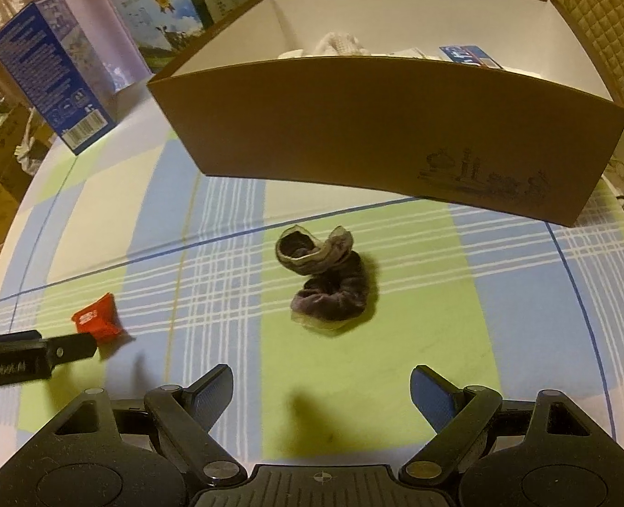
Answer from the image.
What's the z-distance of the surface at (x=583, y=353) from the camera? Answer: About 17.5 centimetres
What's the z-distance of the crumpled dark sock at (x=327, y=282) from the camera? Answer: About 23.0 centimetres
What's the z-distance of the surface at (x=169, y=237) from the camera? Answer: About 32.3 centimetres
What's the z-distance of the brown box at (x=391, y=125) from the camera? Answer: About 22.1 centimetres
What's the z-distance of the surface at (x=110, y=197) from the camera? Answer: About 39.6 centimetres
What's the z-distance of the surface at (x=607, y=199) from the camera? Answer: About 22.9 centimetres
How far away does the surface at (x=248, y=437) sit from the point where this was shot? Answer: About 20.5 centimetres
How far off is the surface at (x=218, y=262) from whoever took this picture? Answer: About 29.1 centimetres
